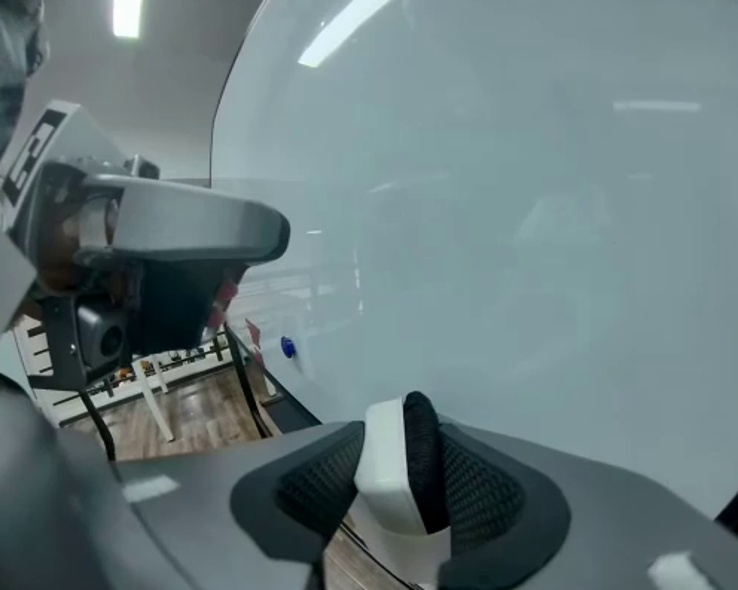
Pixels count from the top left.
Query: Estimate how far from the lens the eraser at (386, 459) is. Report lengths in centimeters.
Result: Around 8.9 cm
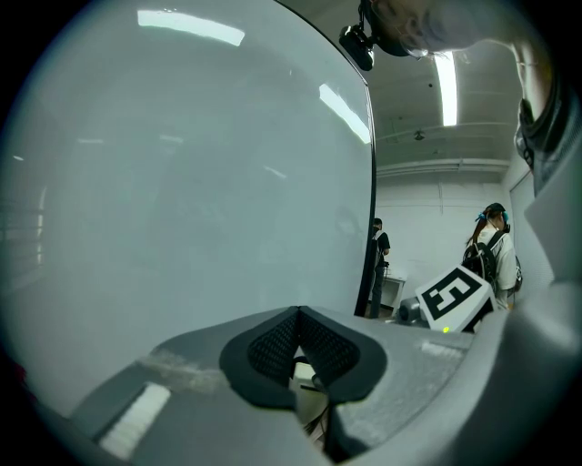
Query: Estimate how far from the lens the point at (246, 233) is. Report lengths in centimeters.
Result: Around 12.4 cm
